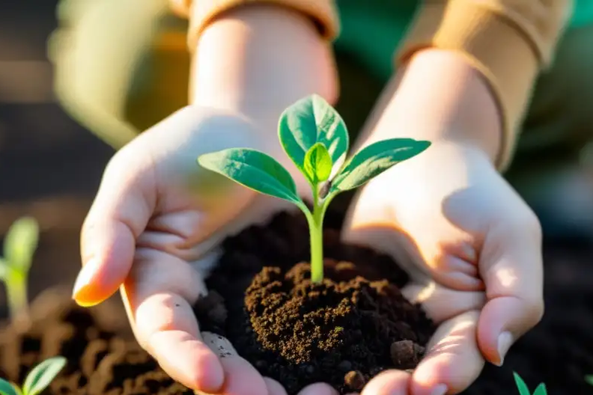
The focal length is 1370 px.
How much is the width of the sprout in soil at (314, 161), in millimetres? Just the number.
70
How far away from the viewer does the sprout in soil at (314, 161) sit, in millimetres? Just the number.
418
